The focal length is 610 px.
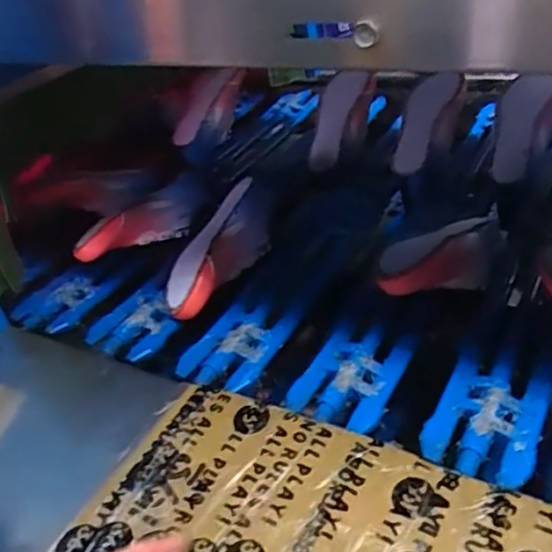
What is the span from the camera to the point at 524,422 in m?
0.542

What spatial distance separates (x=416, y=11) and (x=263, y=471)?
1.876ft

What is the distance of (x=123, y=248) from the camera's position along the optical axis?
84.4cm

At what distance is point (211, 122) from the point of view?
42.00 inches

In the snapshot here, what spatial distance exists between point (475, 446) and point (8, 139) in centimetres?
80.4

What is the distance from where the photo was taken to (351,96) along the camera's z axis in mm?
937

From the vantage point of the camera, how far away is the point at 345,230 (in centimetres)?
84.6

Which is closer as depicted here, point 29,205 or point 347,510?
point 347,510

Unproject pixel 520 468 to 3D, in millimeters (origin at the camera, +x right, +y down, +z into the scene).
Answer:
(206, 162, 512)

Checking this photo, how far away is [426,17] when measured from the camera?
74.9 cm

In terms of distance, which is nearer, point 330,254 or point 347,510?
point 347,510

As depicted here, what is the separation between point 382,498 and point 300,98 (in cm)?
91.3

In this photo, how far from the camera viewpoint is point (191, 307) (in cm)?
73.9

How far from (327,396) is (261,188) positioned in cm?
34.6

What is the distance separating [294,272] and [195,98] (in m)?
0.423

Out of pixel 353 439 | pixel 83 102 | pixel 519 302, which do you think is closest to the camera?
pixel 353 439

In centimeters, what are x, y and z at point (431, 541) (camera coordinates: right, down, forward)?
(11.1, 18.9, 43.9)

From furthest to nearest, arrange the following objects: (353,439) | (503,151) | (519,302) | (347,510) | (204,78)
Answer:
(204,78) → (503,151) → (519,302) → (353,439) → (347,510)

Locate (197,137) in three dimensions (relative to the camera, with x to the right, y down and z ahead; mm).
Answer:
(-138, -244, 1071)

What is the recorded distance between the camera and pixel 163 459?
1.791 ft

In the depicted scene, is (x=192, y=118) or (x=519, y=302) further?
(x=192, y=118)

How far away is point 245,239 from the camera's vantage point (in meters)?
0.789

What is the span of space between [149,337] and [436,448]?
364 mm
